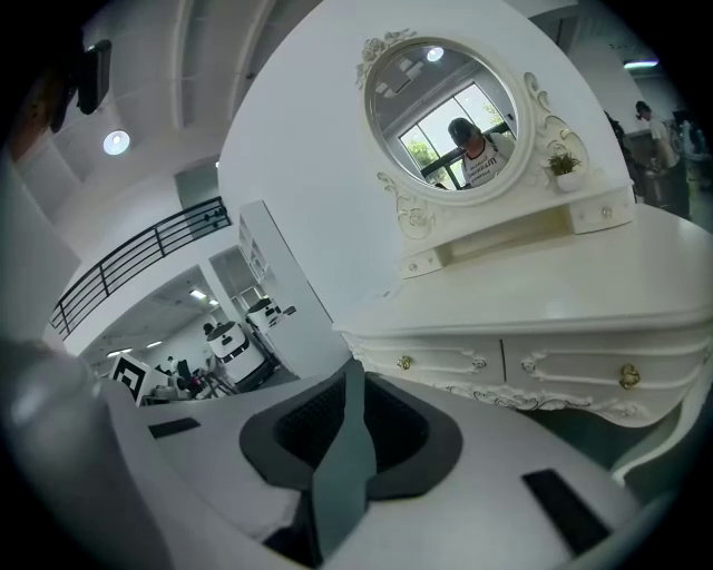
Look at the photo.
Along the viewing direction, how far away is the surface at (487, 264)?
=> 36.4 centimetres.
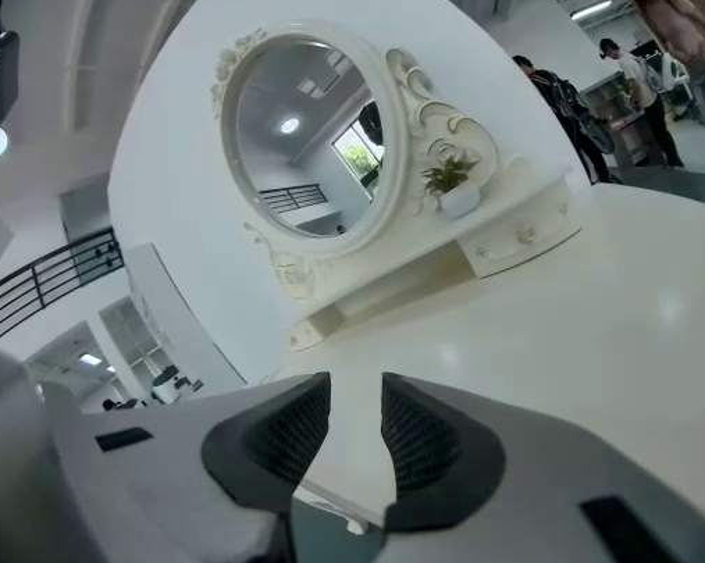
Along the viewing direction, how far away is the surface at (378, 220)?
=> 42.4 centimetres.
